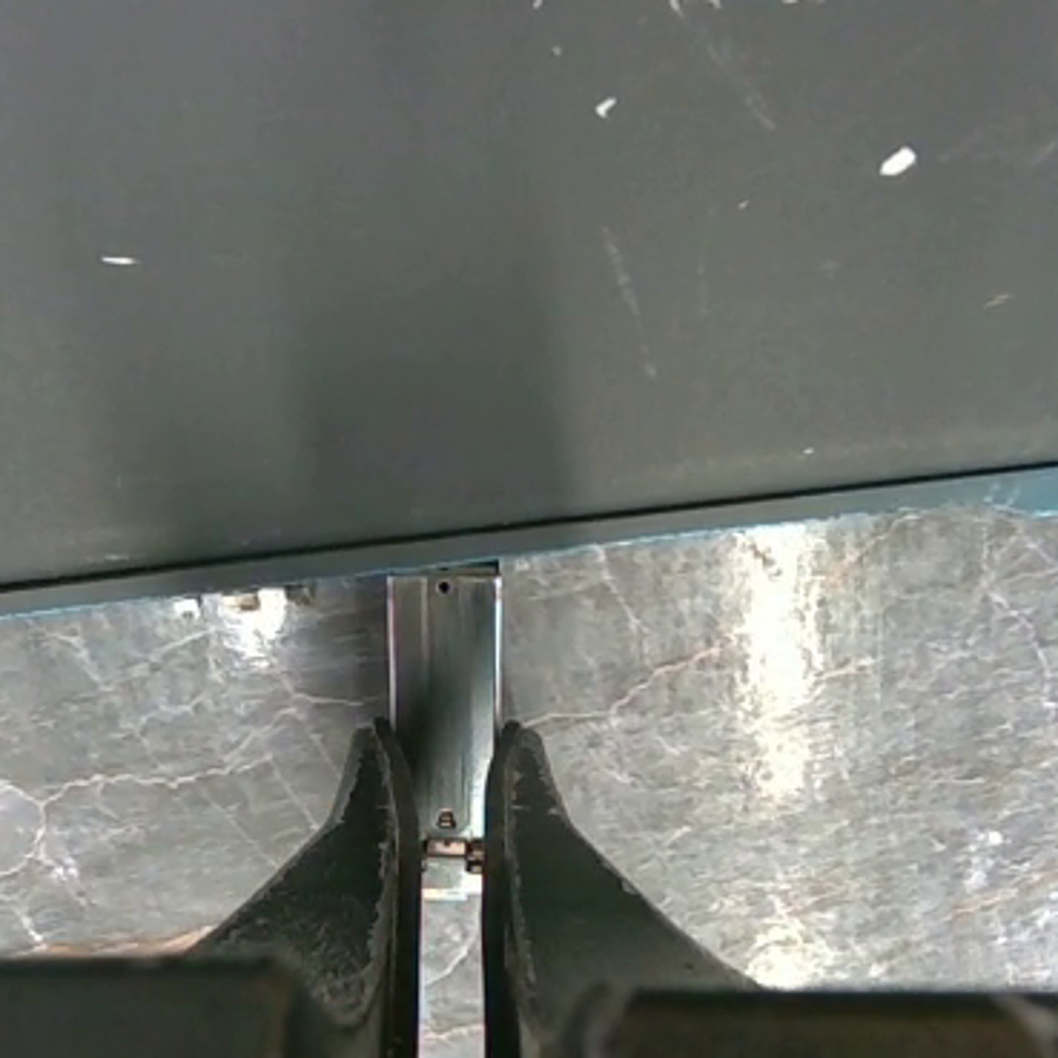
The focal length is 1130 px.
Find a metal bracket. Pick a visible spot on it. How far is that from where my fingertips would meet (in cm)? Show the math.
Where the fingertips would meet: at (462, 758), depth ~ 14.9 cm
Metal bracket: at (442, 612), depth ~ 13.4 cm
Forward = object depth - fingertip depth = 13.4 - 14.9 = -1.5 cm
Right of the fingertips ~ -0.2 cm
Down from the fingertips ~ -1.9 cm
Straight-line distance = sqrt(forward**2 + right**2 + down**2) = sqrt((-1.5)**2 + (-0.2)**2 + (-1.9)**2) = 2.4 cm
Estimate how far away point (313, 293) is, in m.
0.093
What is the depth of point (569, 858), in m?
0.099
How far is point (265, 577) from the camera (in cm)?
10.2
